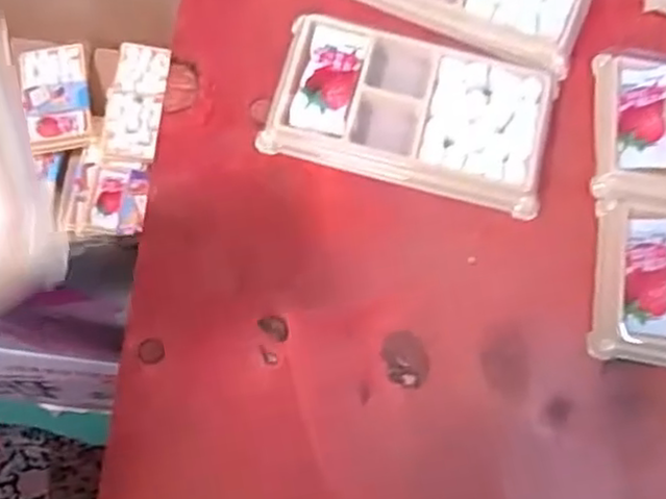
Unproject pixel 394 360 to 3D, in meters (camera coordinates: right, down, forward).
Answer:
(0.028, 0.052, 0.314)

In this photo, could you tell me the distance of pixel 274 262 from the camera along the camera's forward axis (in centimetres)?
32.5

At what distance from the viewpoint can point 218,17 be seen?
1.257ft

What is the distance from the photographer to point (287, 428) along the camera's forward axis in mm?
297

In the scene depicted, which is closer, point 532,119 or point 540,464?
point 540,464

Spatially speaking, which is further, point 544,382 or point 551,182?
point 551,182

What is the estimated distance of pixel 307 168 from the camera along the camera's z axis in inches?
13.73

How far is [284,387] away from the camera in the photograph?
1.003 feet

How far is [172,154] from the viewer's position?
34.7cm

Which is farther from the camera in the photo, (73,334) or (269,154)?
(73,334)

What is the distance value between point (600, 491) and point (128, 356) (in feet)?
0.709

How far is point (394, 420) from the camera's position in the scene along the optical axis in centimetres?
30.3

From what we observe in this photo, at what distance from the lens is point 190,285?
320 mm

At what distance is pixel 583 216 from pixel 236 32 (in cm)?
19.9

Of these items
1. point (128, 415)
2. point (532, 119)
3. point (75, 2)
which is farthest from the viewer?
point (75, 2)

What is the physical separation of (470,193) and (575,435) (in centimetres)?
12.4

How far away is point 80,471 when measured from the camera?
41.6cm

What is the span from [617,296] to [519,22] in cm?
15.3

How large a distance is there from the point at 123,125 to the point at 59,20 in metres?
0.210

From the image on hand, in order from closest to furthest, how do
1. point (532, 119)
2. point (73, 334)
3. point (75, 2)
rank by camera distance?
point (532, 119)
point (73, 334)
point (75, 2)

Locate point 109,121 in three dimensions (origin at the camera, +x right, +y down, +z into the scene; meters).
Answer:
(-0.230, -0.128, 0.730)

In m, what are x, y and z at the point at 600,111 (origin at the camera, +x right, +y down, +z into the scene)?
(0.135, -0.067, 0.372)

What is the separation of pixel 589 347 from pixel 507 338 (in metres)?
0.038
